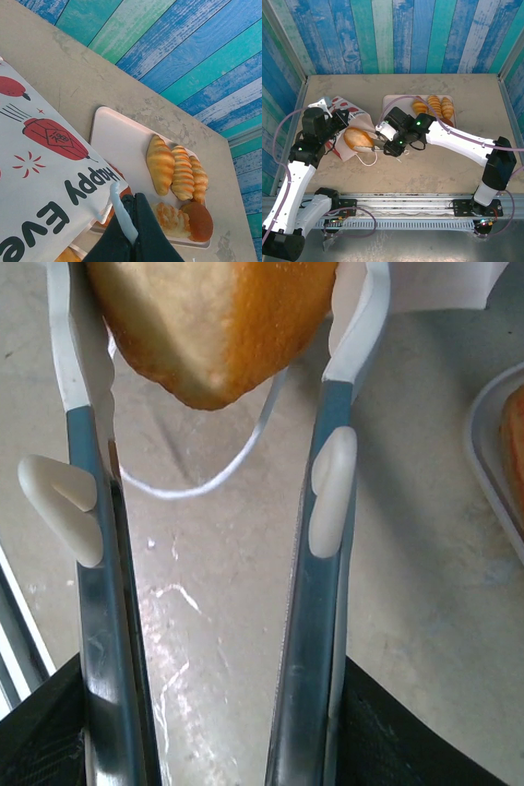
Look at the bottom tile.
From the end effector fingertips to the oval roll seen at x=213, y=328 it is 87 mm.
